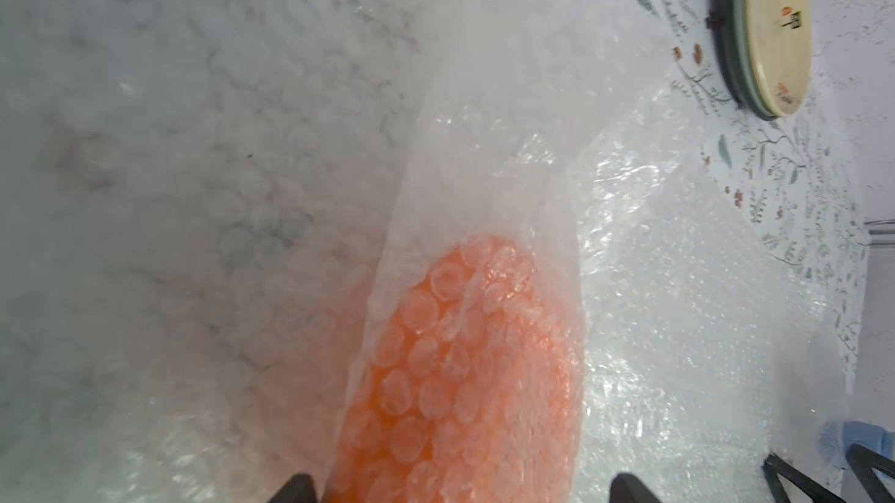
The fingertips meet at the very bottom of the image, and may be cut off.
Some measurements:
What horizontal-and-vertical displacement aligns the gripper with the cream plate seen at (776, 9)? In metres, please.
Approximately 0.241 m to the right and 0.111 m up.
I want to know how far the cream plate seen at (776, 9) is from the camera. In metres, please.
0.323 m from the camera.
